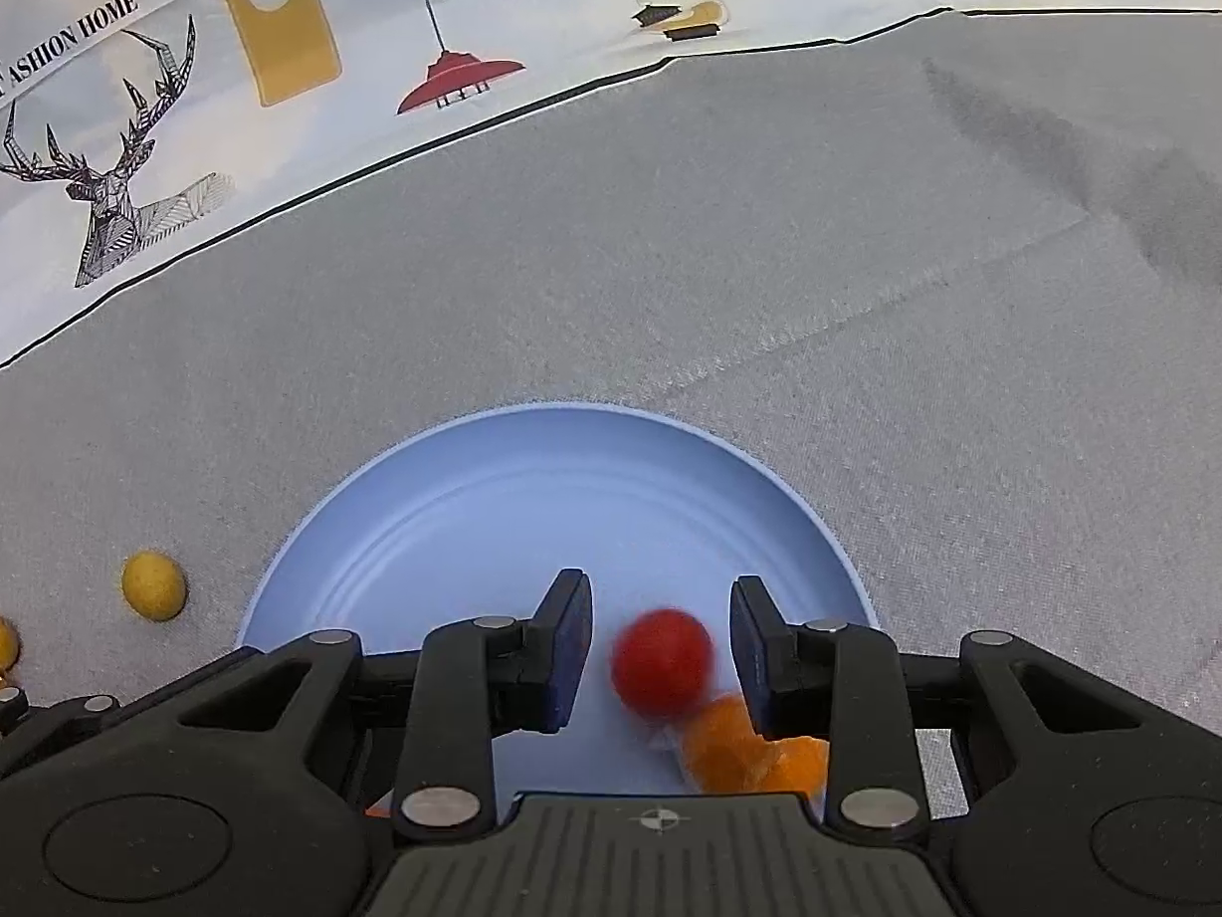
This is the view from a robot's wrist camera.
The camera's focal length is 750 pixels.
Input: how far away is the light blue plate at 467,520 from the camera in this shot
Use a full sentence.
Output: From the viewpoint of this photo, the light blue plate at 467,520 is 248 millimetres away.
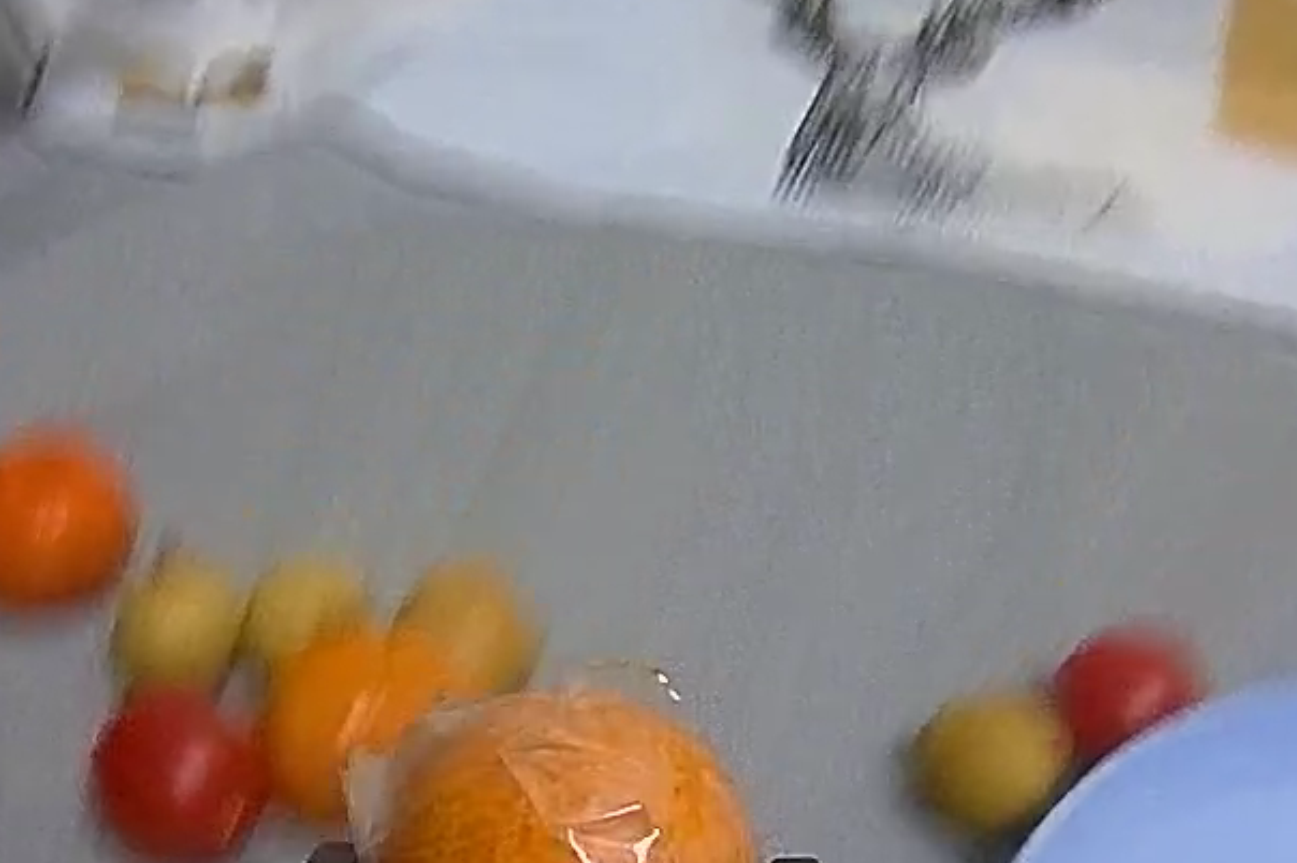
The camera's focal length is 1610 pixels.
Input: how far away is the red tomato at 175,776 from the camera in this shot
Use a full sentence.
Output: From the viewpoint of this photo, the red tomato at 175,776 is 273 millimetres away.
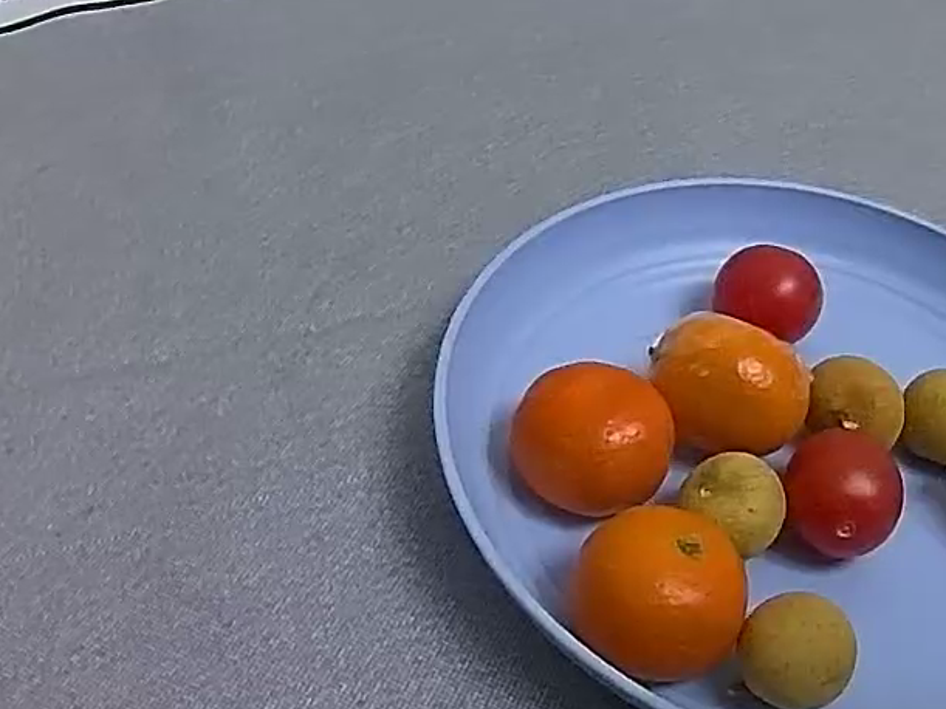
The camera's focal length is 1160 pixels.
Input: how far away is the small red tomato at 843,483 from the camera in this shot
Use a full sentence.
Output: From the viewpoint of this photo, the small red tomato at 843,483 is 273 millimetres away.
